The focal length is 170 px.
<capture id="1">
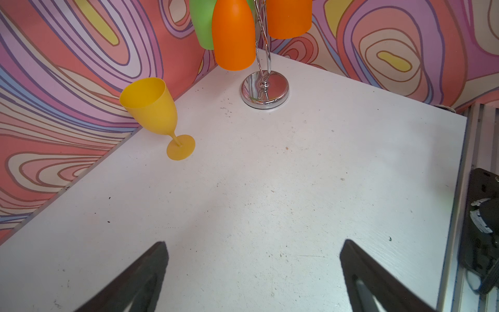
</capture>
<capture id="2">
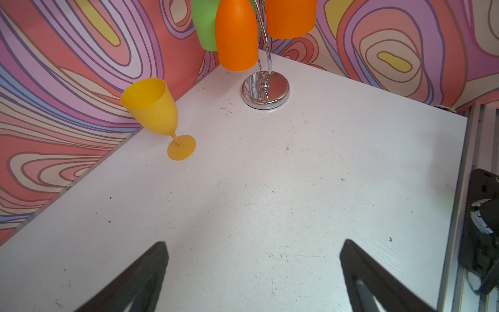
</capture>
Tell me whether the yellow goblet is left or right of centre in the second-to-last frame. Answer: left
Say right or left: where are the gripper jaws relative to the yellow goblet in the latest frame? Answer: right
